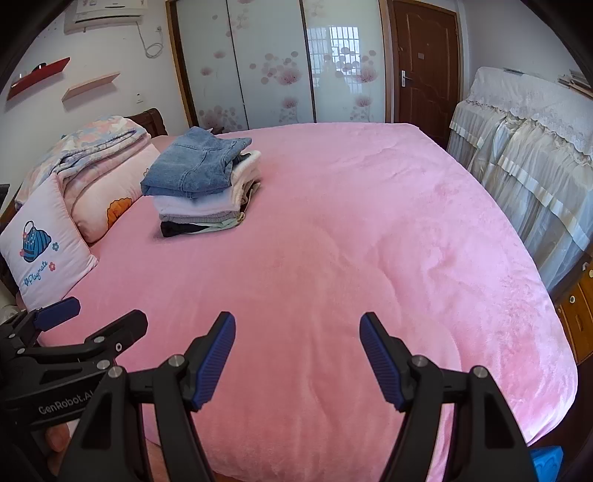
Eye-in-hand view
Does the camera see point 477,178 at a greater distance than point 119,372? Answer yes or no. yes
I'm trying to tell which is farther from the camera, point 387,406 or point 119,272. point 119,272
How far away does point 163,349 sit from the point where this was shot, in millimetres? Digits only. 346
